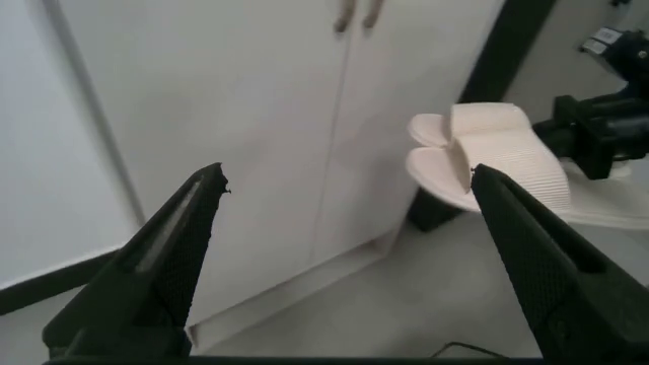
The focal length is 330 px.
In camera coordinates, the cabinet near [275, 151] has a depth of 43.1 cm.
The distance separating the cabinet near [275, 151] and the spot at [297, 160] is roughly 4.5 cm.
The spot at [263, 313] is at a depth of 74.7 cm.
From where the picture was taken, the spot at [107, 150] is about 30.0 cm away.
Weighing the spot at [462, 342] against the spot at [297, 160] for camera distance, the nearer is the spot at [297, 160].
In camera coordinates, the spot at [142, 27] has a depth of 25.9 cm.
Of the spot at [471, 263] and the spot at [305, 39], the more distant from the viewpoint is the spot at [471, 263].
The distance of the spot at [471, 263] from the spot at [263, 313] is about 61.9 cm.
